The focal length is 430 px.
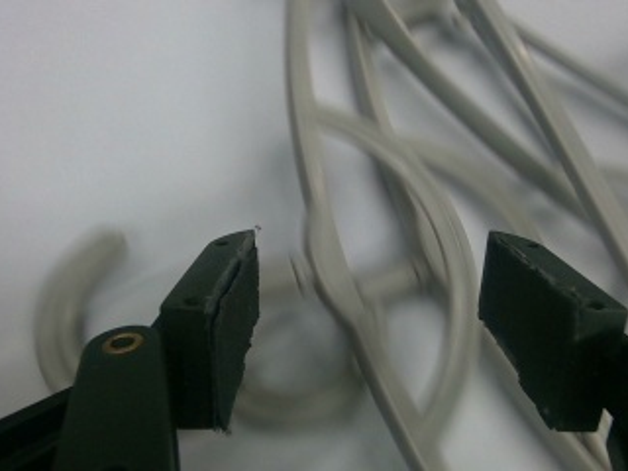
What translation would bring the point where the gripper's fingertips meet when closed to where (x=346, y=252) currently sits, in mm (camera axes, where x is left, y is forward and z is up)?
(2, 55, 1)

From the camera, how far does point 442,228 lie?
171 millimetres

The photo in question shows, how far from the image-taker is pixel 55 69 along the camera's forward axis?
189mm

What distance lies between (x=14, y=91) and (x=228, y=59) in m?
0.090

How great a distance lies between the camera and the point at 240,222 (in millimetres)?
167

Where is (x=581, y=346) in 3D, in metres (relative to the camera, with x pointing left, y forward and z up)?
(-0.045, 0.069, -0.019)

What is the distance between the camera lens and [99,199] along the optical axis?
0.164 metres

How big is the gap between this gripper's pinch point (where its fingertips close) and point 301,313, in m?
0.050

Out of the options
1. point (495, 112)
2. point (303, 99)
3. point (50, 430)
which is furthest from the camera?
point (495, 112)

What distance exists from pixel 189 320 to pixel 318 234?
10.0cm

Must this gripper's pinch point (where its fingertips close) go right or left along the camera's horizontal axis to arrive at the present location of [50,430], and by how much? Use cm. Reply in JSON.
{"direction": "left", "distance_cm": 5.5}

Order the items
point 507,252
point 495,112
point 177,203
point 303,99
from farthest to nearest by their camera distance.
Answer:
point 495,112 > point 303,99 > point 177,203 > point 507,252

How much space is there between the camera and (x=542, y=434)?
0.480 ft

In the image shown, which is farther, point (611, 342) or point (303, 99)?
point (303, 99)

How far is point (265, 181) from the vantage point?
7.00 inches

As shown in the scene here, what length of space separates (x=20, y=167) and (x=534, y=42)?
272 millimetres

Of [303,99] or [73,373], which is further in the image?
[303,99]

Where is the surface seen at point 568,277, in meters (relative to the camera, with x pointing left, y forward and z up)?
(-0.048, 0.077, -0.008)

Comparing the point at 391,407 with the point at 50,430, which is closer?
the point at 50,430

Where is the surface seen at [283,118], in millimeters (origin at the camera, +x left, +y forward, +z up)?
(13, 194, 53)

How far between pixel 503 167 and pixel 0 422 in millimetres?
202

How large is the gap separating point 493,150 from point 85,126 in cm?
18.3

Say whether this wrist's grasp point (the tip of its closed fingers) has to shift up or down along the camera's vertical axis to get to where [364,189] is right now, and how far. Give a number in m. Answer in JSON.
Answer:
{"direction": "up", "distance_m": 0.027}

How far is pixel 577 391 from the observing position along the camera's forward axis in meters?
0.071

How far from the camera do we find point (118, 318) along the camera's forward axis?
0.476 ft

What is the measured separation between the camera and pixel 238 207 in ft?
0.560

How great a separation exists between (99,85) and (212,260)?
0.144 m
